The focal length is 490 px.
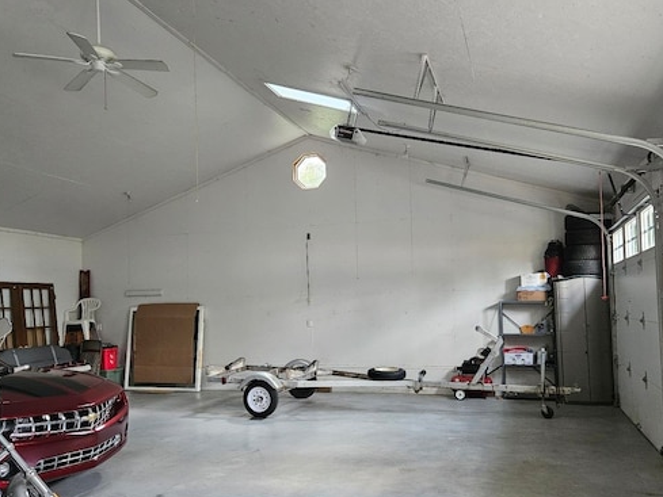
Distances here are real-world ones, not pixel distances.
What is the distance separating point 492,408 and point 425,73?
4239 millimetres

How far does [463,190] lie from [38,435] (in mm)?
5935

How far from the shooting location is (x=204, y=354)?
8.42 metres

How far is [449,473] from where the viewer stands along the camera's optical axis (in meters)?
3.73

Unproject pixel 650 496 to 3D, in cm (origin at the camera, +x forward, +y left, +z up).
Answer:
(320, -215, -167)

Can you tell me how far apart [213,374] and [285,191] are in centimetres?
344

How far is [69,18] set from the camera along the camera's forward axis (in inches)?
174

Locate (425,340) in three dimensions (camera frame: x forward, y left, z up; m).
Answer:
(7.41, -1.43, -1.42)

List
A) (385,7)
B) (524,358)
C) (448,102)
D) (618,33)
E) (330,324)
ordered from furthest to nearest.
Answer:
(330,324)
(524,358)
(448,102)
(385,7)
(618,33)

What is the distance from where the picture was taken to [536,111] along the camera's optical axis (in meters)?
4.14

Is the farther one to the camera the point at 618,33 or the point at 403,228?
the point at 403,228

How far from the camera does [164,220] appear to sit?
354 inches

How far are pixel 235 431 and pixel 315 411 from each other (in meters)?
1.30

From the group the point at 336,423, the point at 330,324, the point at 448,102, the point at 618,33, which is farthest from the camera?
the point at 330,324

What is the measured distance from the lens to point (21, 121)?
18.2 feet

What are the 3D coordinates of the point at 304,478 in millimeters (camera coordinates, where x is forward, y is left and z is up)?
(3684, 211, -1790)

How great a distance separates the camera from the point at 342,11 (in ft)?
11.2

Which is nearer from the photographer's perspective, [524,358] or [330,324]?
[524,358]

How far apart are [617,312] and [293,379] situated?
4.01 metres

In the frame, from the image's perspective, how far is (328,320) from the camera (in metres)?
7.87

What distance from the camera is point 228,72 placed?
5.71 metres

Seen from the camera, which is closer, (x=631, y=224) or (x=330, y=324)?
(x=631, y=224)

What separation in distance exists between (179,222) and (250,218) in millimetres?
1415
